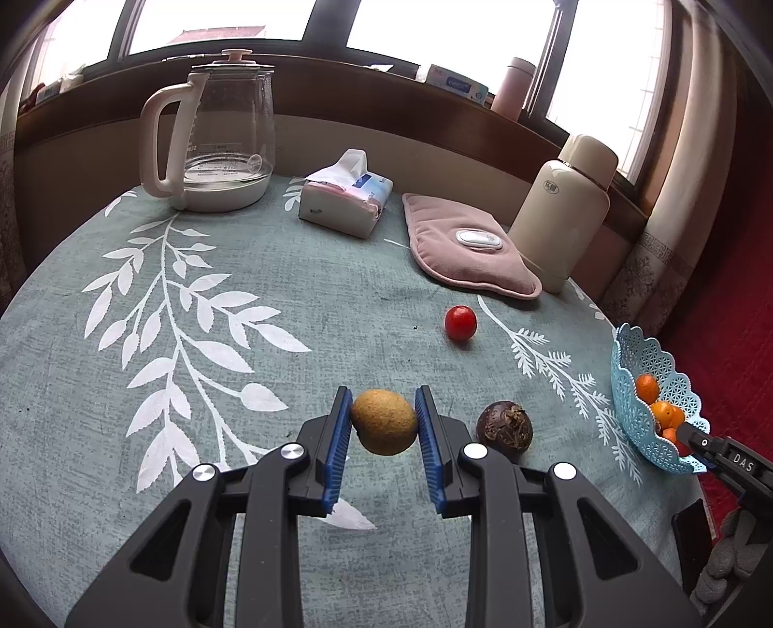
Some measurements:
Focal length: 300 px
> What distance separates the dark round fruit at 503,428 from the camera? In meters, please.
0.170 m
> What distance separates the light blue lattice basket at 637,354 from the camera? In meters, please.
0.290 m
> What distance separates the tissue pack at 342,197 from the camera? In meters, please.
0.315 m
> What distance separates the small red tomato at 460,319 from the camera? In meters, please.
0.243 m
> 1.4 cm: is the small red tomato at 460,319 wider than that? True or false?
true
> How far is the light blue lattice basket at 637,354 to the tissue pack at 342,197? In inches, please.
17.0 in
